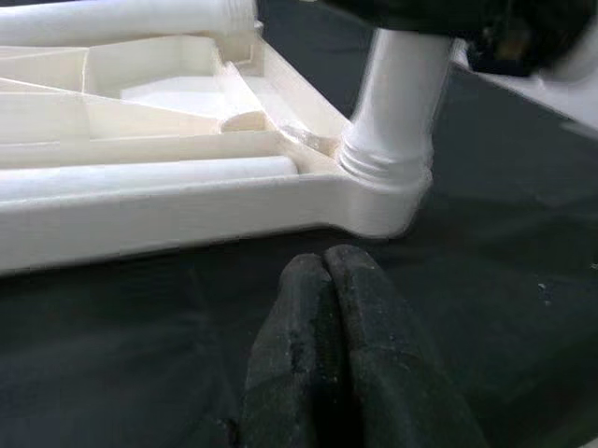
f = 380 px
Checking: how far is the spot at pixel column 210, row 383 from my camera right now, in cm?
Depth: 16 cm.
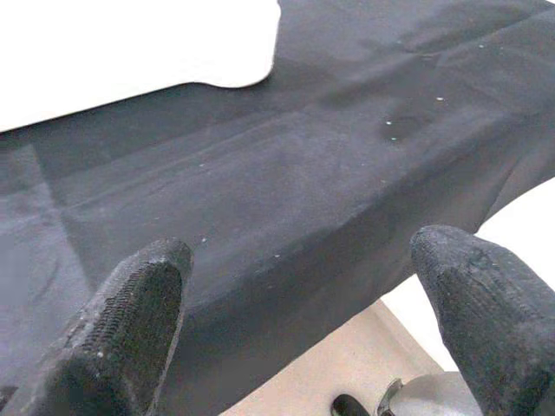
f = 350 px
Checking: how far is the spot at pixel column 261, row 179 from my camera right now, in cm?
Depth: 22 cm.
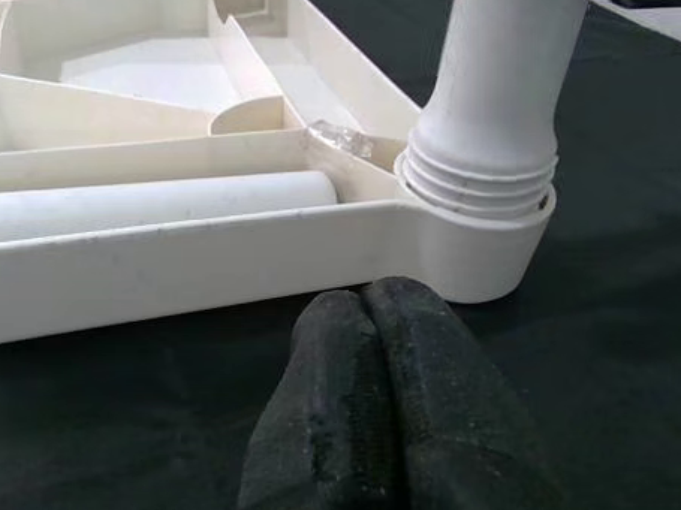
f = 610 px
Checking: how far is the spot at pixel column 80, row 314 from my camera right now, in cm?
Depth: 18 cm.
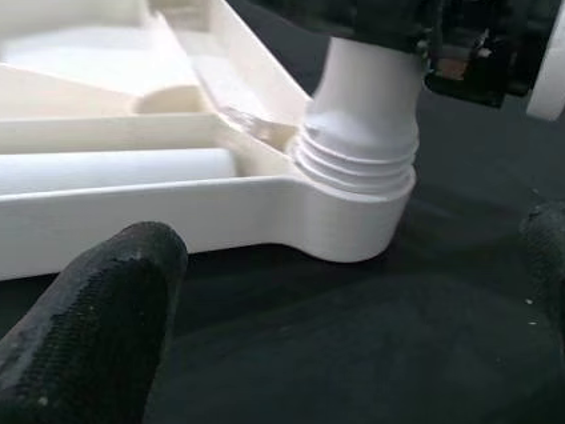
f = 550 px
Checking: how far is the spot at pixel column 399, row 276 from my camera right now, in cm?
Depth: 22 cm.
